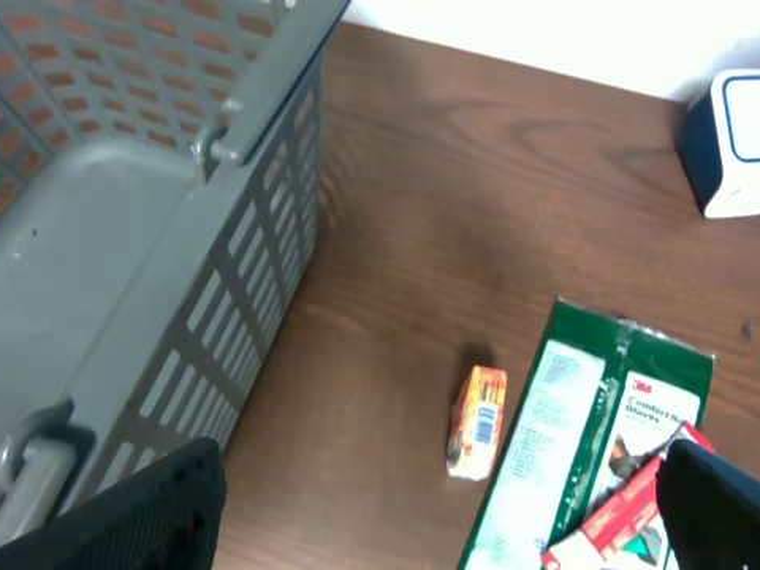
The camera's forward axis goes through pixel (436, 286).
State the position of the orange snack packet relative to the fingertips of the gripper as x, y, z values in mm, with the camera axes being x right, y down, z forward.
(30, 58, 267)
